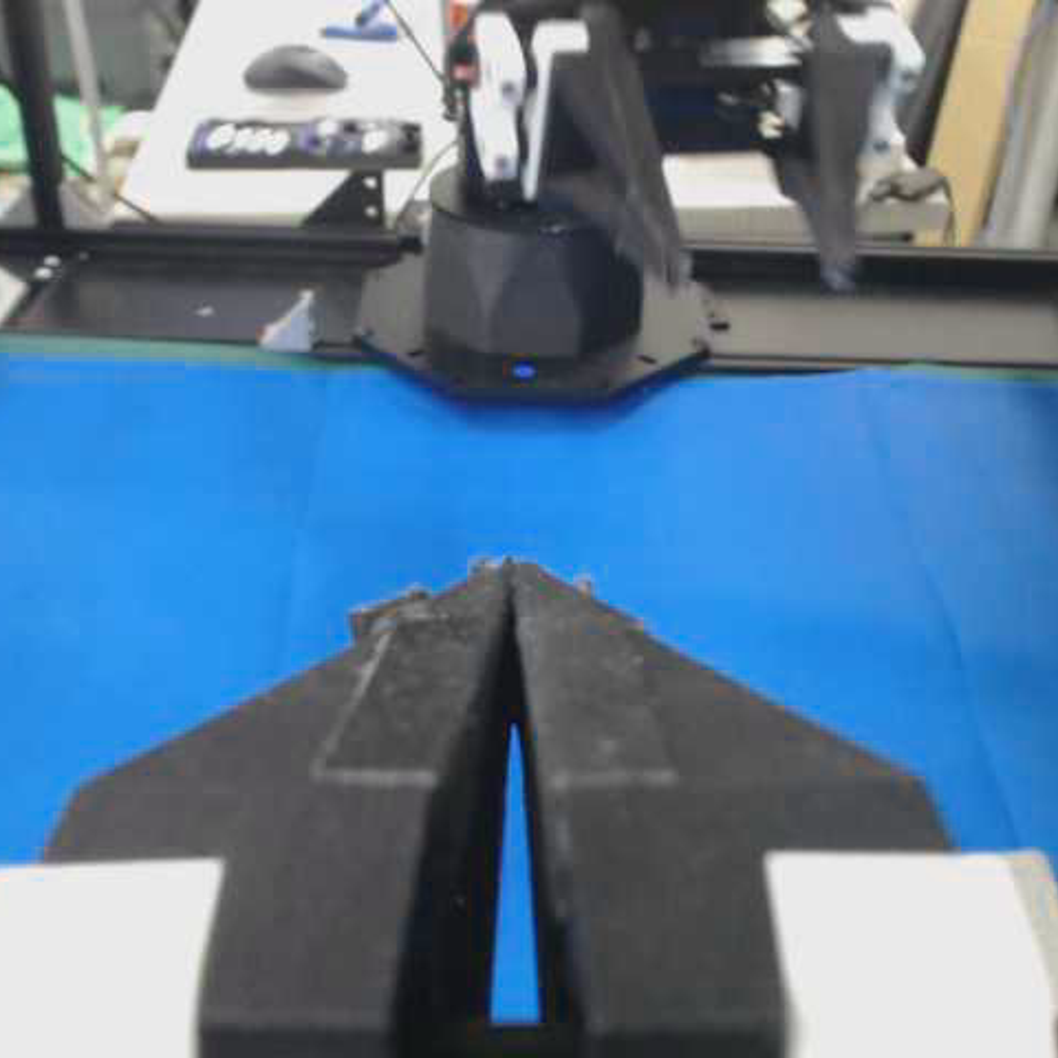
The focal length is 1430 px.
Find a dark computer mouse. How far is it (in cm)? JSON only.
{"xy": [298, 67], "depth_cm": 136.0}
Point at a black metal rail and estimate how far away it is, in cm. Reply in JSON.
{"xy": [166, 232], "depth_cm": 95.8}
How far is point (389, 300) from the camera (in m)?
0.847
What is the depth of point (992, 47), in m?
2.208
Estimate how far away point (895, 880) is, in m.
0.071
